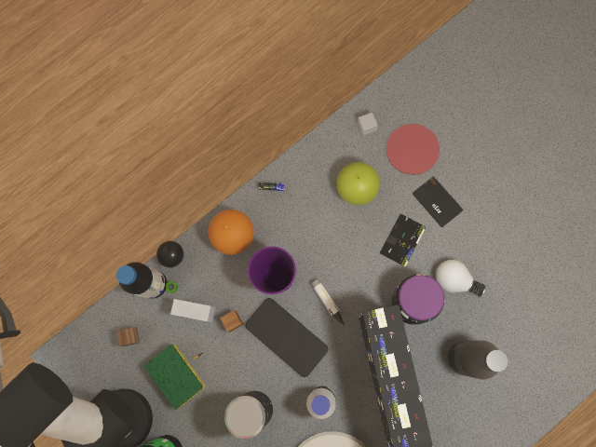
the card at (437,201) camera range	45.0 inches.
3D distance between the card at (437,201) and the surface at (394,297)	8.5 inches.
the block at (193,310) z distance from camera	42.9 inches.
